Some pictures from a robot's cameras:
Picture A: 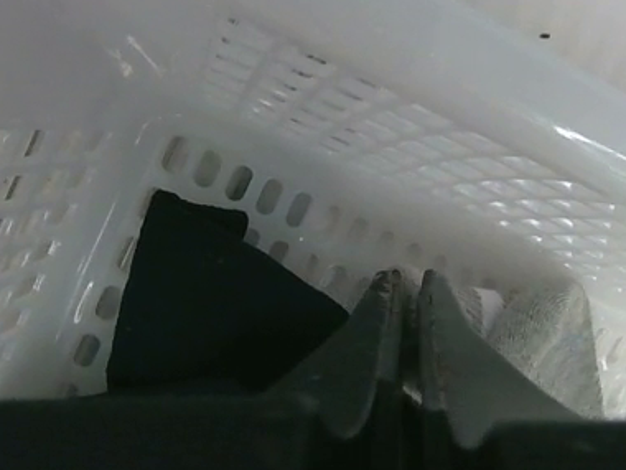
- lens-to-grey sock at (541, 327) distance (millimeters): 192
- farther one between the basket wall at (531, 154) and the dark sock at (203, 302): dark sock
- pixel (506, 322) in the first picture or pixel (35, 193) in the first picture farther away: pixel (506, 322) in the first picture
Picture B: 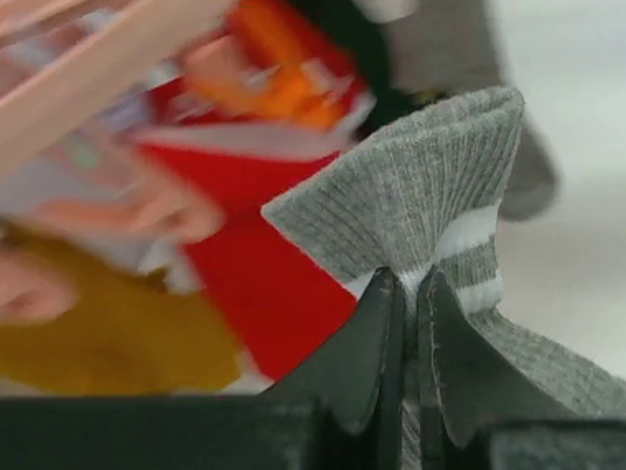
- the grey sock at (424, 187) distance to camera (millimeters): 137
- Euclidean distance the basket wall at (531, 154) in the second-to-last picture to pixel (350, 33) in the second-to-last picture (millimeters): 36
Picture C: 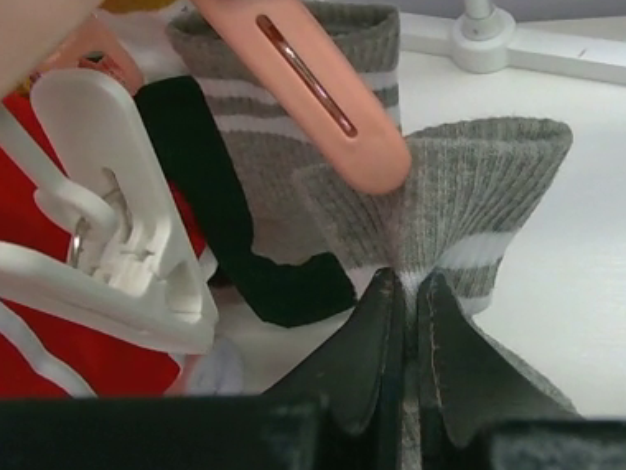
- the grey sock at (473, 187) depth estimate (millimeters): 133
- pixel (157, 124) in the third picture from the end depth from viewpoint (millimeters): 180
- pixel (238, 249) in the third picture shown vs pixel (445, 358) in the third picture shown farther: pixel (238, 249) in the third picture shown
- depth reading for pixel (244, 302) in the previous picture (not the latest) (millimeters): 385
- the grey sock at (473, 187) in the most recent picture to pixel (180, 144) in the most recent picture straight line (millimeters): 203
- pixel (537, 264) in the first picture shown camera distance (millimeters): 200
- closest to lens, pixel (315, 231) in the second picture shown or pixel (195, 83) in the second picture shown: pixel (315, 231) in the second picture shown
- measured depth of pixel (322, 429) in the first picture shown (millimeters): 41
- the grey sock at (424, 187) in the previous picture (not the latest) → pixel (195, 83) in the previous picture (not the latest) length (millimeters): 119
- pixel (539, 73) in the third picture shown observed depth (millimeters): 511
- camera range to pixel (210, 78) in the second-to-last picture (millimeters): 224
